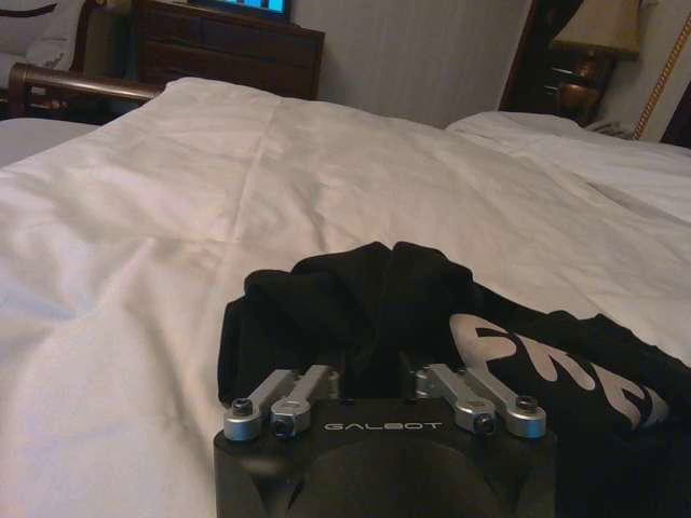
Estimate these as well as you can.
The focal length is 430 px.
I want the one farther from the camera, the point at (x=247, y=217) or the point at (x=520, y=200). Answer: The point at (x=520, y=200) is farther.
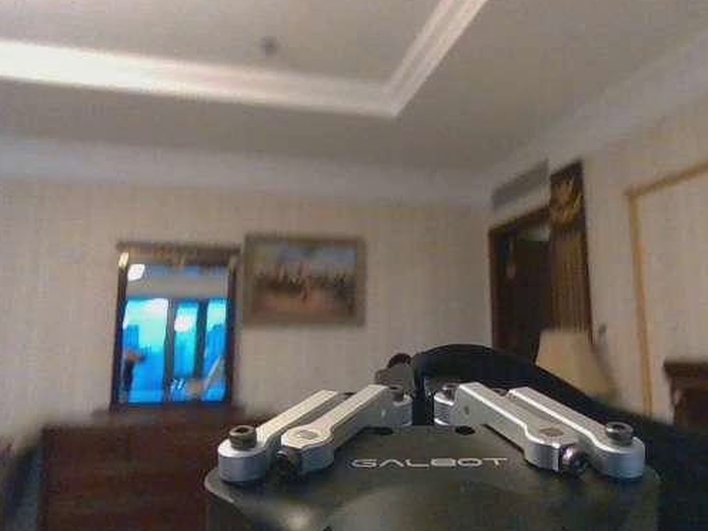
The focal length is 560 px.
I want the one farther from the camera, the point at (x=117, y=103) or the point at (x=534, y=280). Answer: The point at (x=534, y=280) is farther.
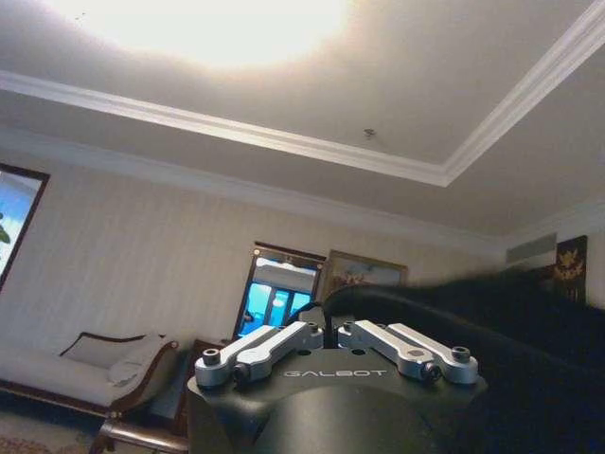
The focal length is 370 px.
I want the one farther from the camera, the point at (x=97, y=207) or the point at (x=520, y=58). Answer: The point at (x=97, y=207) is farther.
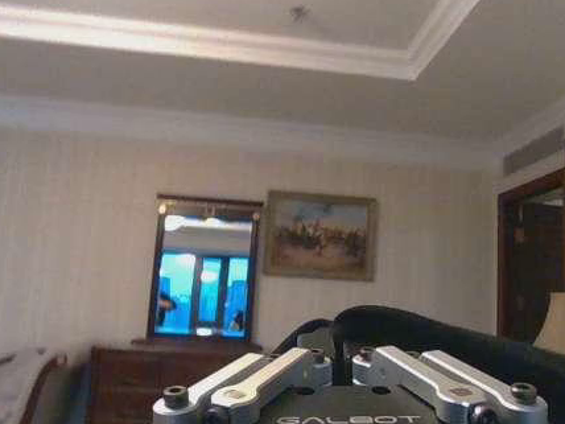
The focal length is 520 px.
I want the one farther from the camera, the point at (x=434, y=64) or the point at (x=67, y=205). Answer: The point at (x=67, y=205) is farther.
